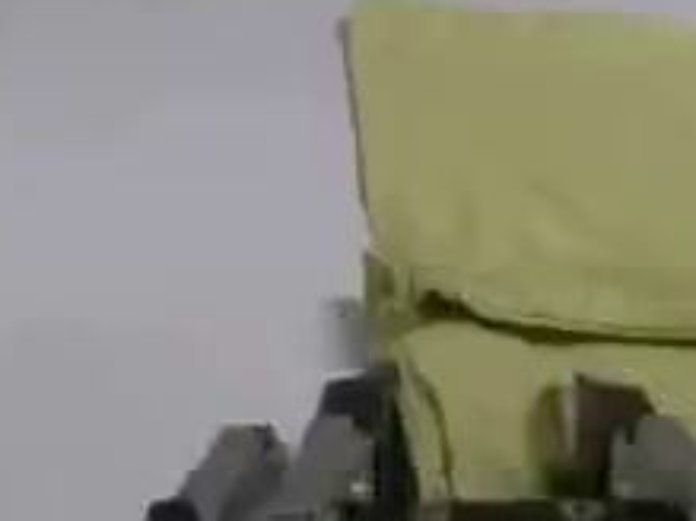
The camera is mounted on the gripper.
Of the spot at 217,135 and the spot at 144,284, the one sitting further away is the spot at 217,135.
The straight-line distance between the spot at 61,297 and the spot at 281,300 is 0.05 m.
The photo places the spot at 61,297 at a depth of 0.23 m.
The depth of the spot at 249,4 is 0.38 m.
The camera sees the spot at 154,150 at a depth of 0.29 m.
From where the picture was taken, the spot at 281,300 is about 0.24 m away.
